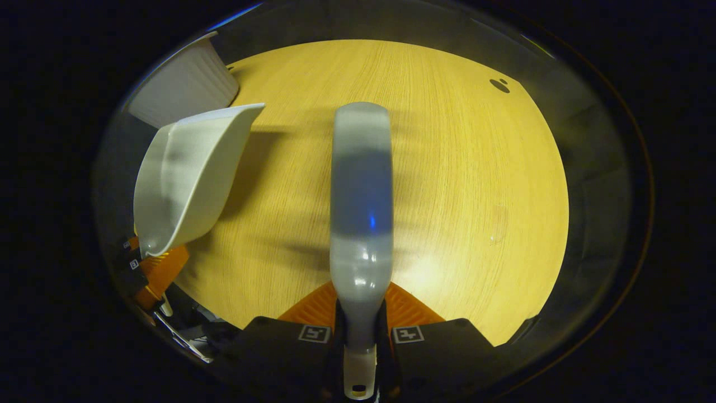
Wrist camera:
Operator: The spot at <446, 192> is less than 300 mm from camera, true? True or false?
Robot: true
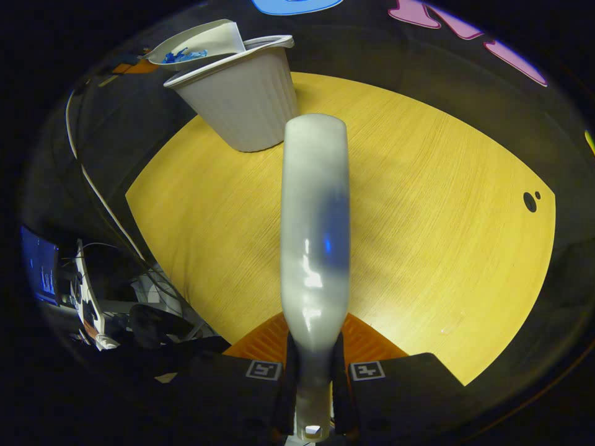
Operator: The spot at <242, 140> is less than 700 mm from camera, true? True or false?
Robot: true
